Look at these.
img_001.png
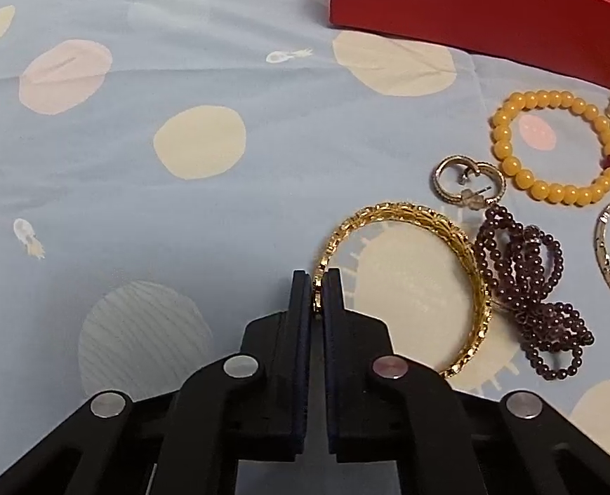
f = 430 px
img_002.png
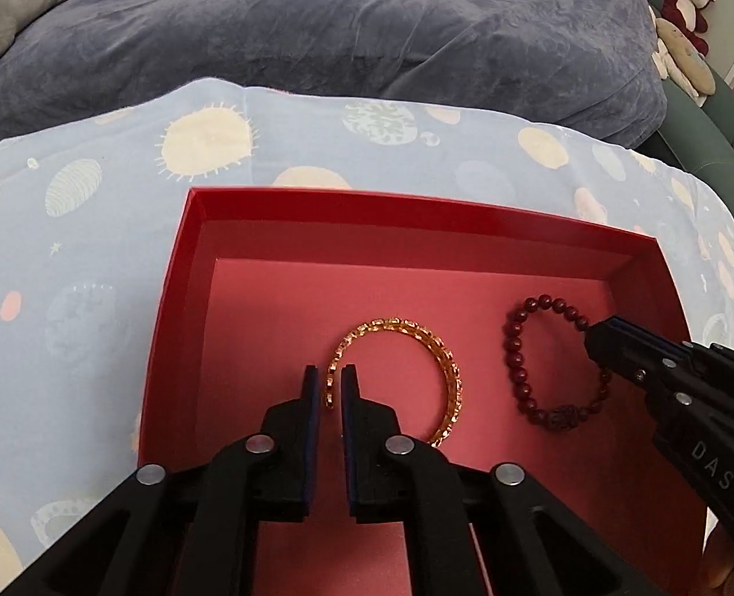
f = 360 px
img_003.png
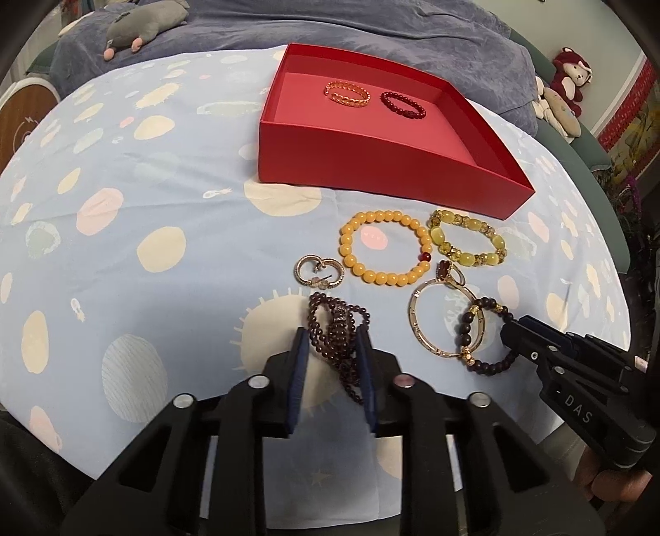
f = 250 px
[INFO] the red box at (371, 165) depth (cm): 16
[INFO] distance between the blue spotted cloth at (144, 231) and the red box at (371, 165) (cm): 16
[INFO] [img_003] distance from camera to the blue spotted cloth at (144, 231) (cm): 13
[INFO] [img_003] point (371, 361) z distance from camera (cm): 9
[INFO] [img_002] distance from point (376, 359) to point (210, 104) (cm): 20
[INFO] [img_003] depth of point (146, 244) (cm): 13
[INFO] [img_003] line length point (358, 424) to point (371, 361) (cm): 5
